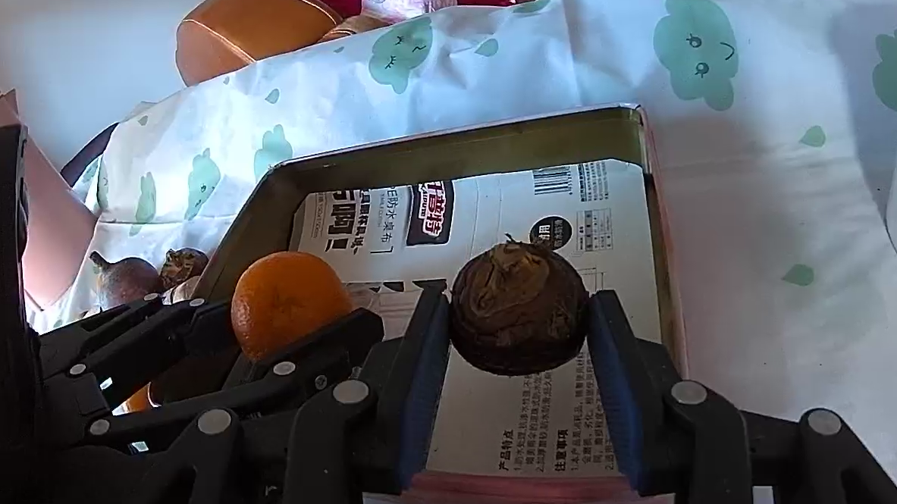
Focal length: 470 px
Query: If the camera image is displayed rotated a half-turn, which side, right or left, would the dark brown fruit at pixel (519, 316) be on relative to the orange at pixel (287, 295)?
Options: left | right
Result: left
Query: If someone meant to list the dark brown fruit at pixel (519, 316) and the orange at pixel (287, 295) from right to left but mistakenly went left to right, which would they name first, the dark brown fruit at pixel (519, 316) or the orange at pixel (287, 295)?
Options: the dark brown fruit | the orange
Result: the orange
